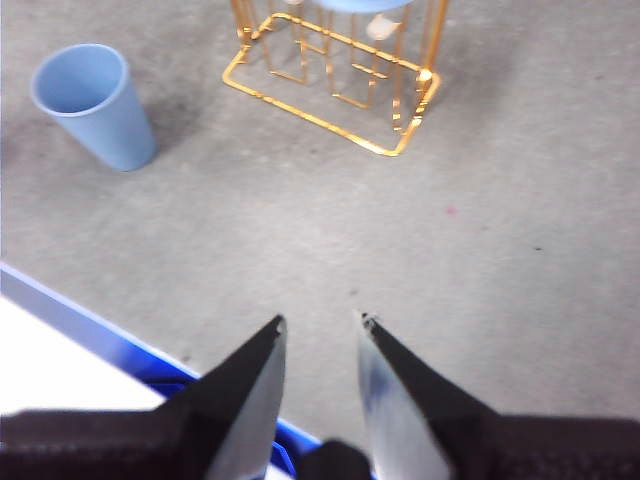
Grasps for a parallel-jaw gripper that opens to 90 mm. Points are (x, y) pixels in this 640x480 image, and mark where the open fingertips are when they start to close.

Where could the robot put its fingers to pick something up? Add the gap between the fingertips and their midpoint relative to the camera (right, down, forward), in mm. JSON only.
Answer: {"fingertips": [[63, 142], [150, 91]], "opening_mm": 90, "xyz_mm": [-202, -113, 416]}

